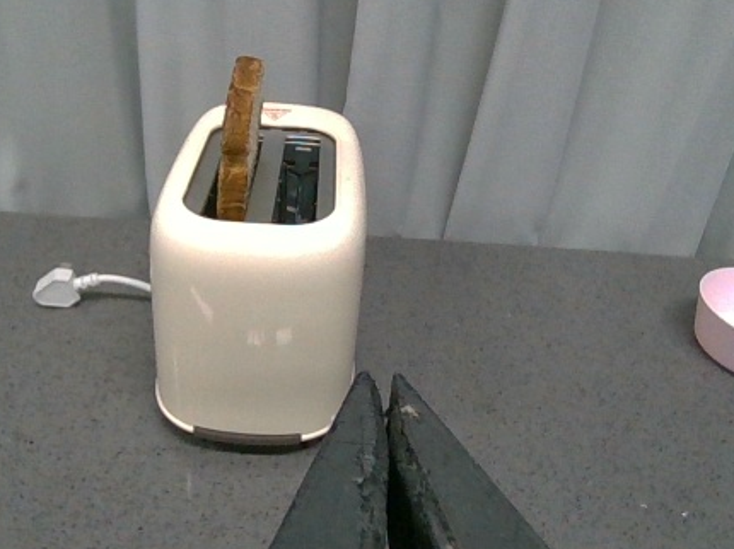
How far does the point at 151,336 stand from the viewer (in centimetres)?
53.2

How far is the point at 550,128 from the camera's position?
644 mm

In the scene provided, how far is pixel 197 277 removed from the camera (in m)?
0.371

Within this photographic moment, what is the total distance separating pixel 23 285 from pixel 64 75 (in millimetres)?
198

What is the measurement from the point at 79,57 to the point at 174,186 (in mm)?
282

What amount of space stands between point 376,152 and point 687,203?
0.315m

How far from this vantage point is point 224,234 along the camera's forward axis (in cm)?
36.5

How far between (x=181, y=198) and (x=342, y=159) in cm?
11.7

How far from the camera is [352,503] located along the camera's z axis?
72 mm

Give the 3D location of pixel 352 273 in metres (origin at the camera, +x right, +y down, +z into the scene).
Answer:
(-0.009, 0.000, 0.394)

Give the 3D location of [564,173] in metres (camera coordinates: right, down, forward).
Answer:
(0.192, -0.099, 0.685)

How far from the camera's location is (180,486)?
0.417 metres

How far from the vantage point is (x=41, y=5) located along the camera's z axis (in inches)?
22.33

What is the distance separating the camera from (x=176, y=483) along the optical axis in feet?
1.371

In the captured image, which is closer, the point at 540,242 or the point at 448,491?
the point at 448,491

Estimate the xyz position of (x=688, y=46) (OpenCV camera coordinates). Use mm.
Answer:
(278, -198, 612)

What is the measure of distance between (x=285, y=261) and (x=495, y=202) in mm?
369

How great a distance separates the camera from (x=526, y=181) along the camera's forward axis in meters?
0.676

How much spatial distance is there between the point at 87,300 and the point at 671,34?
1.799ft

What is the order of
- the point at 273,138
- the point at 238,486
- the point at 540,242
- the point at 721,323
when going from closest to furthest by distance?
the point at 238,486
the point at 273,138
the point at 721,323
the point at 540,242

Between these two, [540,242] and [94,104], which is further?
[540,242]

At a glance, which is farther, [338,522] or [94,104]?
[94,104]

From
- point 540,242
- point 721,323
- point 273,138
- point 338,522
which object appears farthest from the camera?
point 540,242
